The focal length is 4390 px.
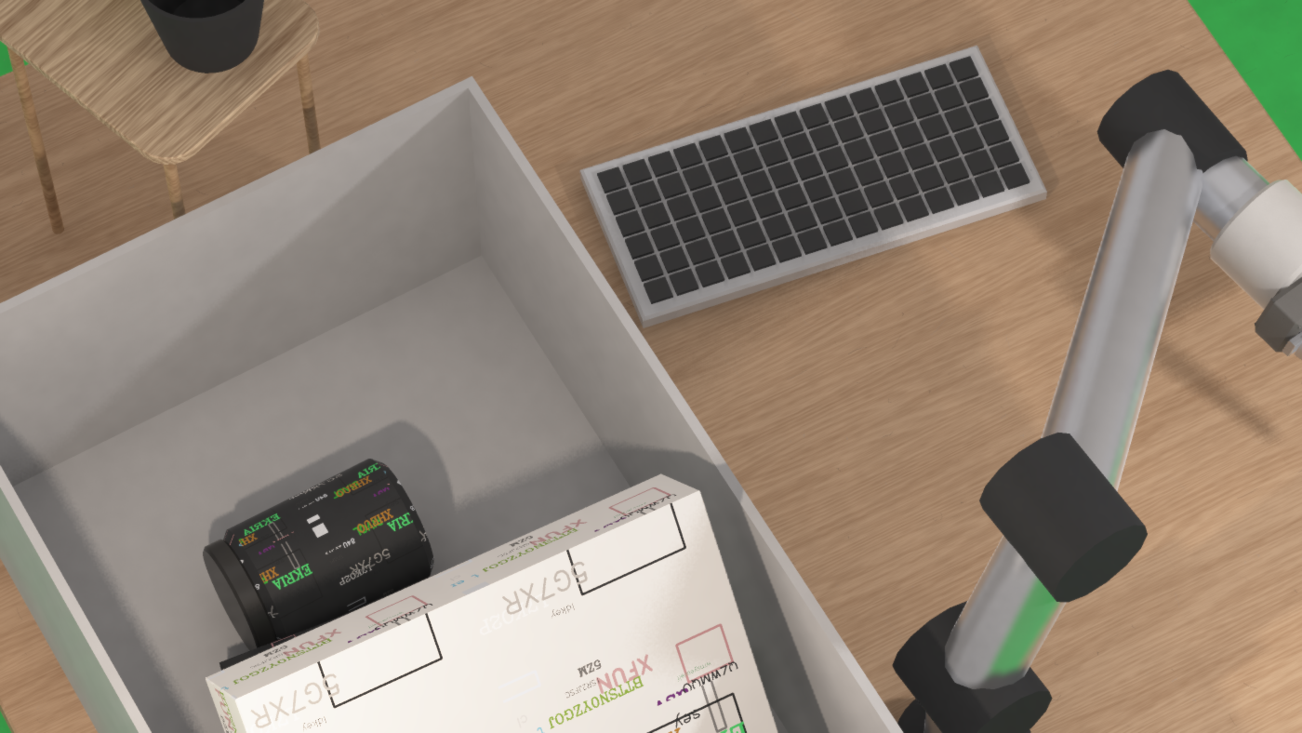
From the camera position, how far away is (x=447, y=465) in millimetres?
2985

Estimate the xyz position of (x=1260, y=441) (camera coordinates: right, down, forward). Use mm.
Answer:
(415, 51, 2994)

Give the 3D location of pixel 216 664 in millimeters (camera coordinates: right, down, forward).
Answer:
(-288, 198, 2915)

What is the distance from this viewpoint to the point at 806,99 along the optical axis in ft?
10.217

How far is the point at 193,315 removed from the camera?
292.5 centimetres

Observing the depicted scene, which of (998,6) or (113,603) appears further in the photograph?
(998,6)

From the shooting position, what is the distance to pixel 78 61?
9.256ft

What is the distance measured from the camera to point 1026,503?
2607mm

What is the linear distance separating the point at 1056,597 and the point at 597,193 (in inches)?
23.51

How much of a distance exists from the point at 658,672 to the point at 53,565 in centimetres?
37.9

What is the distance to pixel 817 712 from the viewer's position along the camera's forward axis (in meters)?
2.790

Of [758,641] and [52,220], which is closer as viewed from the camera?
[758,641]

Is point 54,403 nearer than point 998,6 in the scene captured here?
Yes

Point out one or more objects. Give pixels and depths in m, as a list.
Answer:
- jar [319, 554]: 2.858 m

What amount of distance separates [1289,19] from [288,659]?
67.37 inches

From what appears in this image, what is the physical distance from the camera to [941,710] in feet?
8.985

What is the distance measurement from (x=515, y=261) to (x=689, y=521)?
356 millimetres

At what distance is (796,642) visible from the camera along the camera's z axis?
275.8cm
